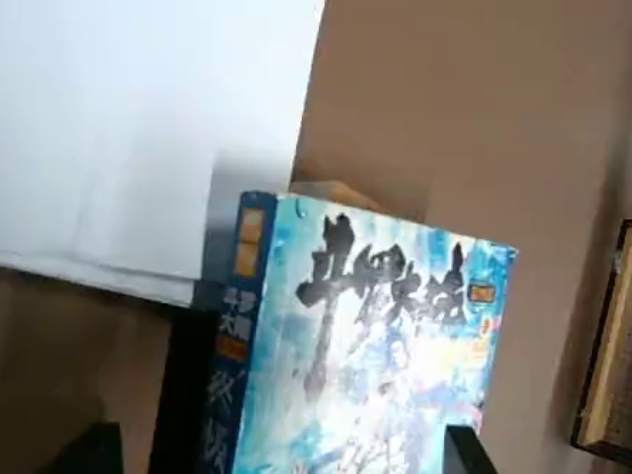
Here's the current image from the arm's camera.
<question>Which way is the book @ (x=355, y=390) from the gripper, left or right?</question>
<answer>Right.</answer>
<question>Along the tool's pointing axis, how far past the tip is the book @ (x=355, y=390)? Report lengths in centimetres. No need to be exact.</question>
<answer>2 centimeters.</answer>
